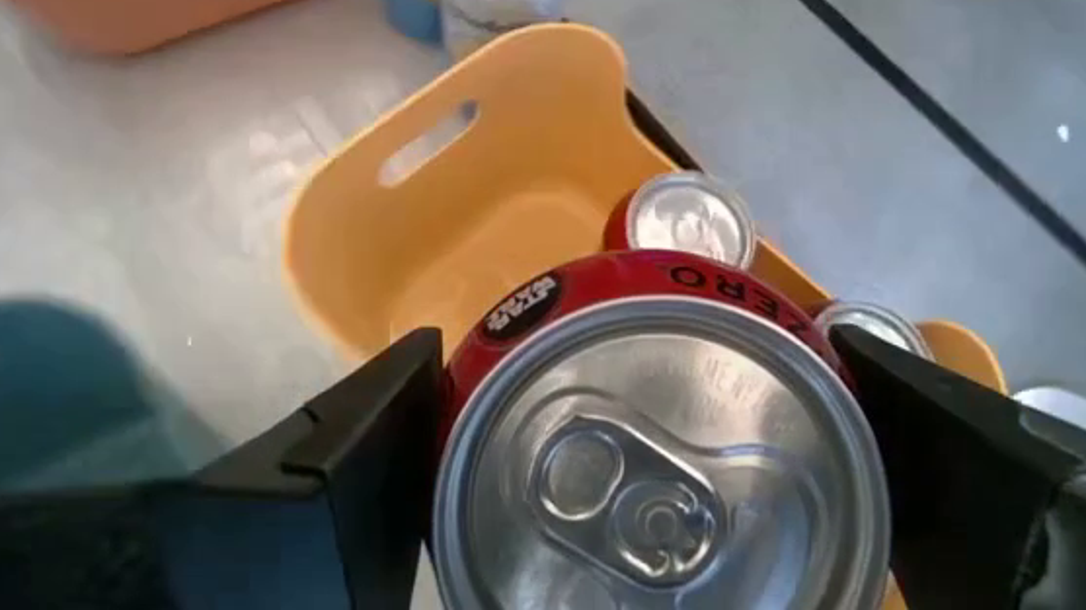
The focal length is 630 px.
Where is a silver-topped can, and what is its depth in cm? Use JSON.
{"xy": [659, 480], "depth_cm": 7.7}
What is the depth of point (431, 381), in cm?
8.9
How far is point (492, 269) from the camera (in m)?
0.371
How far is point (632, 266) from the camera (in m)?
0.087
